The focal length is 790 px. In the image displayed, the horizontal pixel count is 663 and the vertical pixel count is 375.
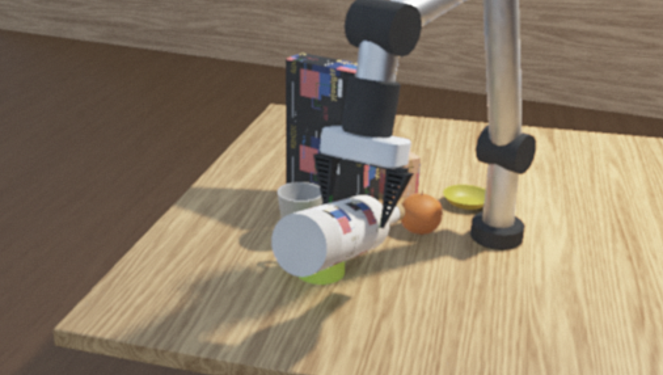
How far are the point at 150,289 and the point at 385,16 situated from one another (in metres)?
0.567

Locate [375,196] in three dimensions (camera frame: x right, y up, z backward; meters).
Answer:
(0.080, -0.015, -1.472)

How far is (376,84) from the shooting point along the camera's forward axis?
40.09 inches

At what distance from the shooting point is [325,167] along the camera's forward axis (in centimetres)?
109.0

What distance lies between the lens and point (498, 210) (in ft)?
4.516

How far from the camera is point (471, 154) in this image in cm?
180.0

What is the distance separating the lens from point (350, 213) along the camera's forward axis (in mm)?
1021

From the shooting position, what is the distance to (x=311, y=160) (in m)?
1.478

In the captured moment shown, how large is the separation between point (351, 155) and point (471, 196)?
58.7 cm

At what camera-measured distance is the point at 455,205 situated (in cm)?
152.2

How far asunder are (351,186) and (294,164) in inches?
5.16

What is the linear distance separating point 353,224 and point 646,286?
0.556 meters

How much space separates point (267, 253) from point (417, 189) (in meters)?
0.380

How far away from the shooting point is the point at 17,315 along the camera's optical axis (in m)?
2.394

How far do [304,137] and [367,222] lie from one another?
0.457 meters

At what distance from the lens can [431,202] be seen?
1404mm

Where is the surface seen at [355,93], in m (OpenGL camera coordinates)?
(0.031, 0.122, -1.030)

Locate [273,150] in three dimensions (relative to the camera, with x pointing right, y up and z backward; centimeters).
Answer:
(-13.2, 8.5, -179.4)
